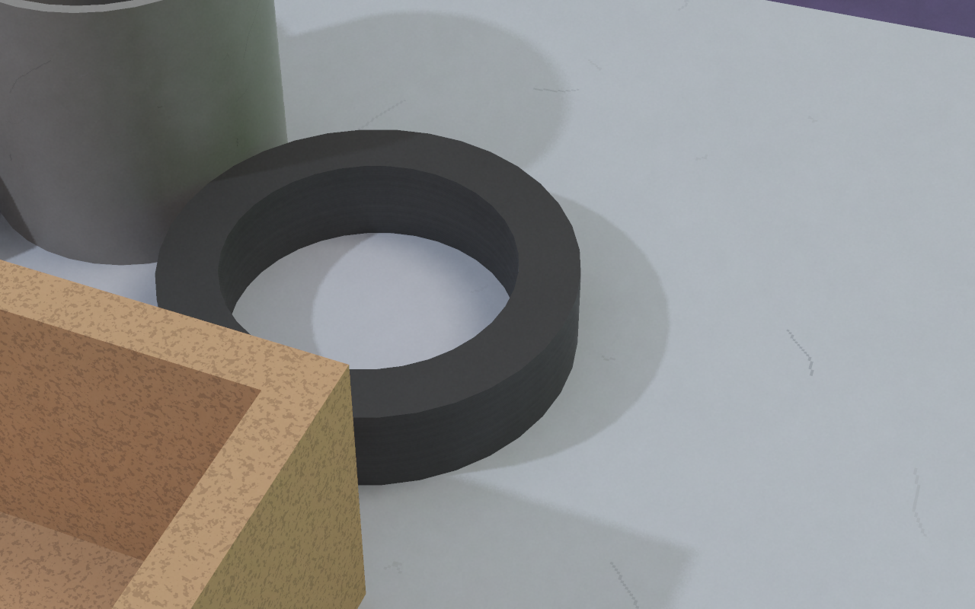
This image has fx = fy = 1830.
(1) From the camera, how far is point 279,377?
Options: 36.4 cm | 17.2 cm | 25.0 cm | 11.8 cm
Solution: 36.4 cm
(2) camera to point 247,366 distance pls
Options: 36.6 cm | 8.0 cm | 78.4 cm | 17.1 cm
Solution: 36.6 cm
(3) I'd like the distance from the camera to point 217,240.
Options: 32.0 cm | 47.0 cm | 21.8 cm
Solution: 47.0 cm
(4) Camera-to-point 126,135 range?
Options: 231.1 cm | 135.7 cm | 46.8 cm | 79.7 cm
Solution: 46.8 cm
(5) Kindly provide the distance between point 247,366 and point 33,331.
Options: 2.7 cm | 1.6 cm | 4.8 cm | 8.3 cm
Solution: 4.8 cm
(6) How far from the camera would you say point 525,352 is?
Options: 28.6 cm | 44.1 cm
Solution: 44.1 cm
